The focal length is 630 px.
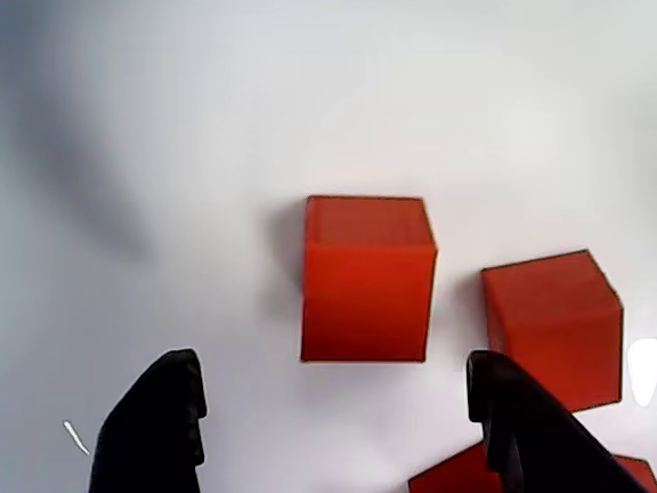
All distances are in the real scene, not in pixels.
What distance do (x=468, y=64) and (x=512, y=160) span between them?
0.060 ft

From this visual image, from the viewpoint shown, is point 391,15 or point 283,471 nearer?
point 391,15

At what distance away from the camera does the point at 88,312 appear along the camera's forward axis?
0.387ft

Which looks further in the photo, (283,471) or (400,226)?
(283,471)

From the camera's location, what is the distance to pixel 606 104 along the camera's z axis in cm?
9.6

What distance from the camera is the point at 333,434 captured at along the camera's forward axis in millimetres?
127

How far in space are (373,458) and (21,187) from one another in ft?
0.307

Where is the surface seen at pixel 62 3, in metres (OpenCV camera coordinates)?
(-0.049, -0.043, 0.093)

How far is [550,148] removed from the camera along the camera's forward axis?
0.329 ft

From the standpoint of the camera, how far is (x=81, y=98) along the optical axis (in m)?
0.100

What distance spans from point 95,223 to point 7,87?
0.033 meters

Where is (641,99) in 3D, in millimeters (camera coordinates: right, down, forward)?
(54, -26, 95)

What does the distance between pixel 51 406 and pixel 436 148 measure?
0.104 metres

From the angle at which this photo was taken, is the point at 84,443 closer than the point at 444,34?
No

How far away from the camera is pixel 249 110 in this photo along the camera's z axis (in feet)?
0.330

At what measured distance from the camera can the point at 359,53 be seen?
9.6cm

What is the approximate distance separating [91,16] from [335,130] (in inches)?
1.92

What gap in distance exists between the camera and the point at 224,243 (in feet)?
0.362

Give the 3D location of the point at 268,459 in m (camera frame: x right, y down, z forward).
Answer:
(-0.014, 0.047, 0.131)

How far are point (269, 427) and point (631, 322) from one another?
0.078 meters

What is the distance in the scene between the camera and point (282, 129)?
4.00 inches
